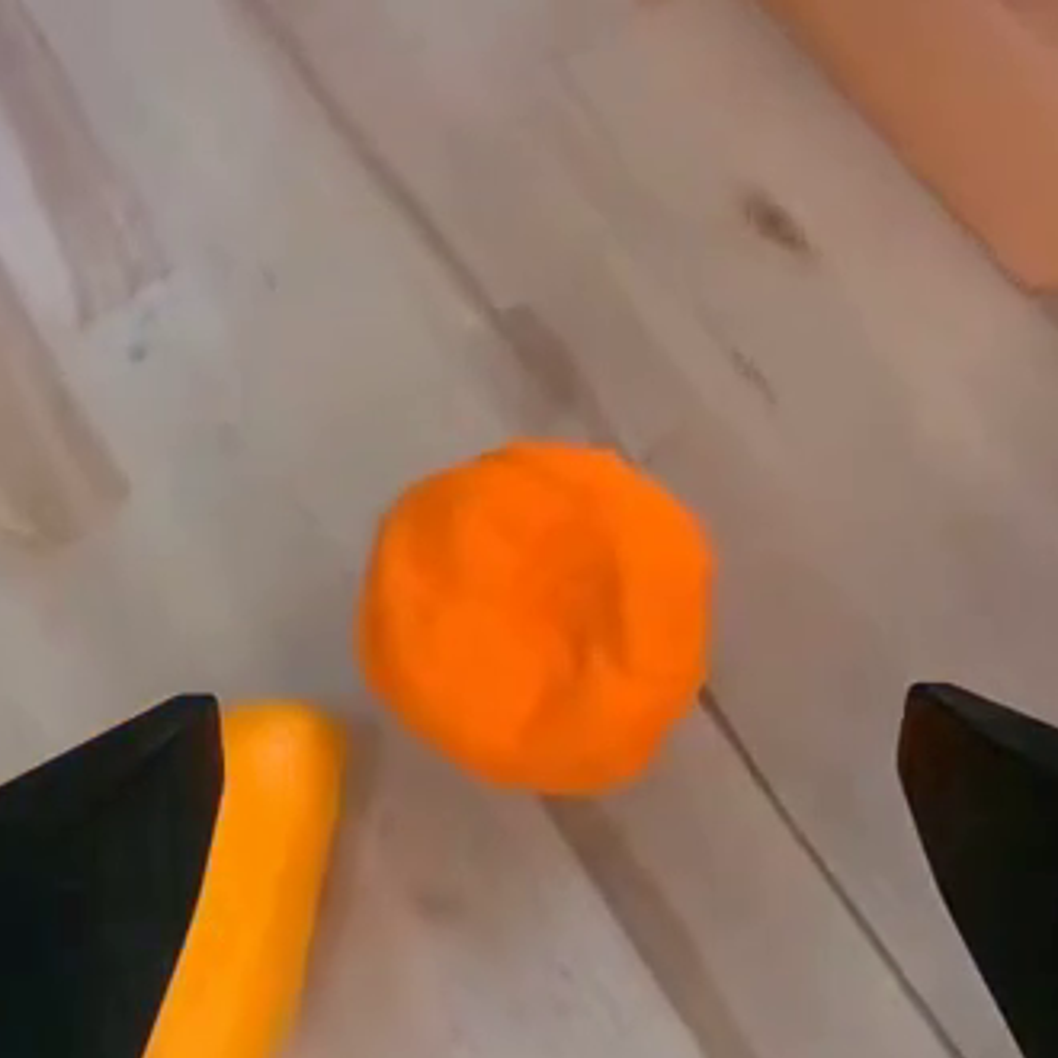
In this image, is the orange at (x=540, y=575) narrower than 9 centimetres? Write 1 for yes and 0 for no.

1

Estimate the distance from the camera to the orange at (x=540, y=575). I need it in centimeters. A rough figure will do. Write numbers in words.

Twenty centimetres.

